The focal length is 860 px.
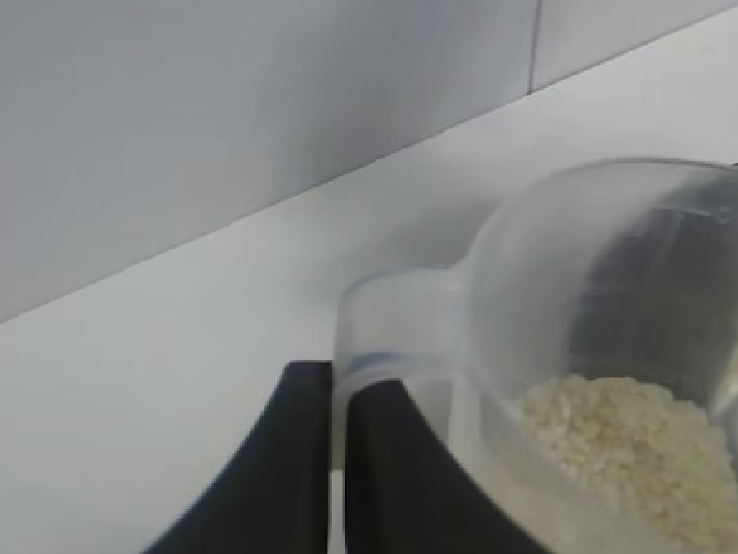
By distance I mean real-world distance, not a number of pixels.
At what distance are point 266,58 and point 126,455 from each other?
0.637 ft

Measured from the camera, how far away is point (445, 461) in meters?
0.093

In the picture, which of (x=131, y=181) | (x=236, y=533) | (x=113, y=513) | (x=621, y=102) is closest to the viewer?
(x=236, y=533)

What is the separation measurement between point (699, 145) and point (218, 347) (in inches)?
10.64

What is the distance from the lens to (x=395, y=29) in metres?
0.445

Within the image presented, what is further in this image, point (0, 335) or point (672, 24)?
point (672, 24)

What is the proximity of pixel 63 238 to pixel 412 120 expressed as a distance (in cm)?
20.0

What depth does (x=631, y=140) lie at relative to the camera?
1.525ft

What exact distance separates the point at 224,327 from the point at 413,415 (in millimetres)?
299

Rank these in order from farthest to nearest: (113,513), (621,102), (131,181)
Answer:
(621,102) → (131,181) → (113,513)

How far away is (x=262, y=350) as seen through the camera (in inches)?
14.87

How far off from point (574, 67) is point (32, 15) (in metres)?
0.331

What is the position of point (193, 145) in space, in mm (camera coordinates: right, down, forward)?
(-86, -65, 414)

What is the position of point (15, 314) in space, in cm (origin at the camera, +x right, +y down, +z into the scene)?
(-17.1, 1.8, 41.4)

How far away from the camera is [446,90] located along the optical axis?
1.595 ft

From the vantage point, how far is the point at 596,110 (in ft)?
1.623

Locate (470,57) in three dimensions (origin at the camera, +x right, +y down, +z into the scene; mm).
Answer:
(58, -126, 484)

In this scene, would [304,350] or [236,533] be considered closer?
[236,533]

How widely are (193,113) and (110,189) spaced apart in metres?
0.053

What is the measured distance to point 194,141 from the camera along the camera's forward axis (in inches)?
16.29

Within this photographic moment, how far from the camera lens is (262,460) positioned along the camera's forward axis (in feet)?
0.301

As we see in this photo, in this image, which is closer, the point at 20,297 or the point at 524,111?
the point at 20,297

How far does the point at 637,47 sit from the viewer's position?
0.553 m
